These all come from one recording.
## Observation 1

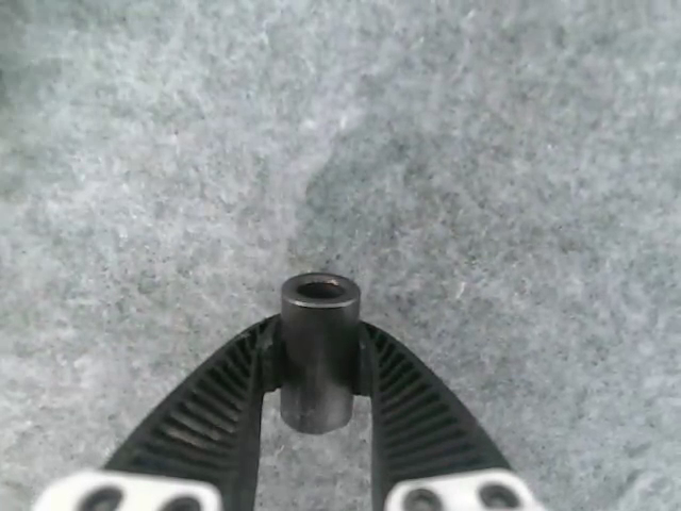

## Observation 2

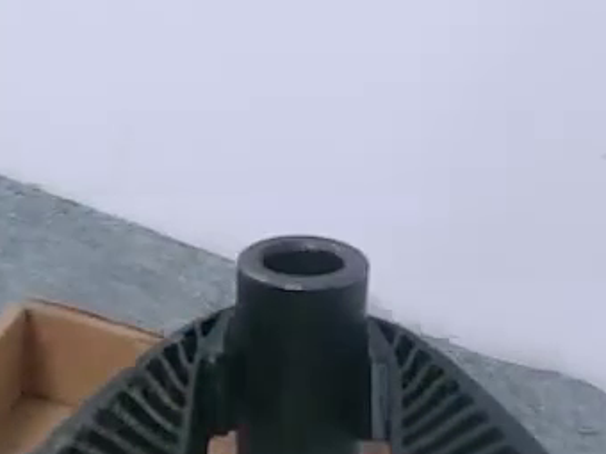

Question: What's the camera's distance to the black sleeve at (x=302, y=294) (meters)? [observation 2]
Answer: 0.108

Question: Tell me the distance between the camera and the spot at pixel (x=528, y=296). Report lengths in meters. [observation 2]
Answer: 0.427

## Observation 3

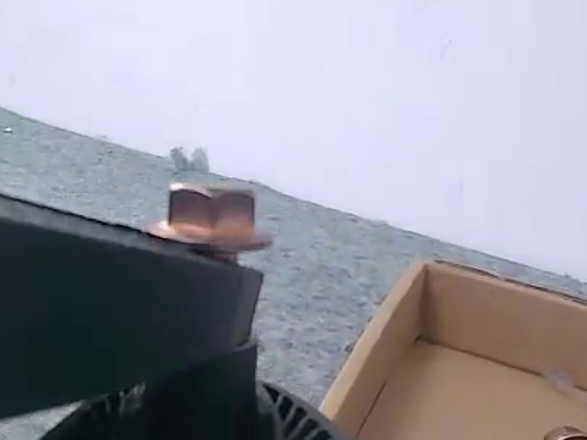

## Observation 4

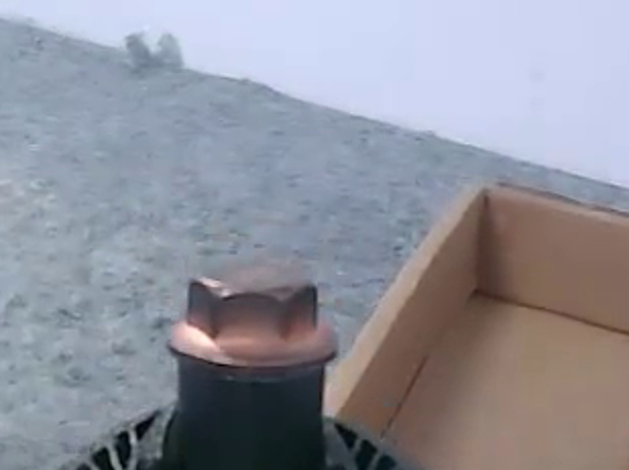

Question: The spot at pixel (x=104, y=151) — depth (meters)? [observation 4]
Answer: 0.400

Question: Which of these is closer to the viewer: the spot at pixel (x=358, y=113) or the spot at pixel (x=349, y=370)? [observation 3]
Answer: spot at pixel (x=349, y=370)

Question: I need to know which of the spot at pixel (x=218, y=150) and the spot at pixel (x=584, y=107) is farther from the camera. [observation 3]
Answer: spot at pixel (x=218, y=150)

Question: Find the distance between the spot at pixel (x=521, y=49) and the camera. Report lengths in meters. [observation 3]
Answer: 0.406

